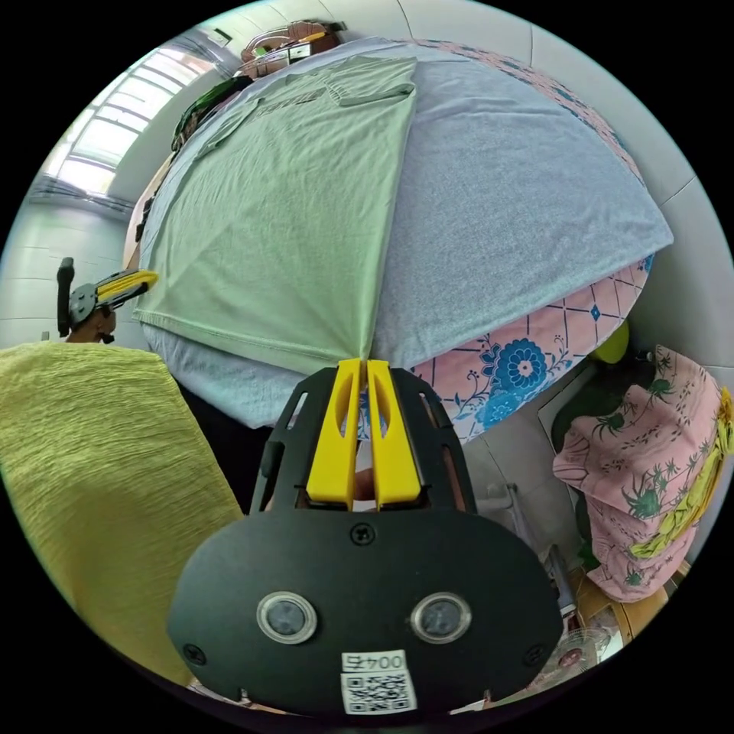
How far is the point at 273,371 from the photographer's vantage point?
9.62 inches

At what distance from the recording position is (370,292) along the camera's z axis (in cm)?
20.2

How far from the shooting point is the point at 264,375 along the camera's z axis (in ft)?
0.808

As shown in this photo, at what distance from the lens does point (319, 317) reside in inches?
8.81

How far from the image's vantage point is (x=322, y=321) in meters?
0.224
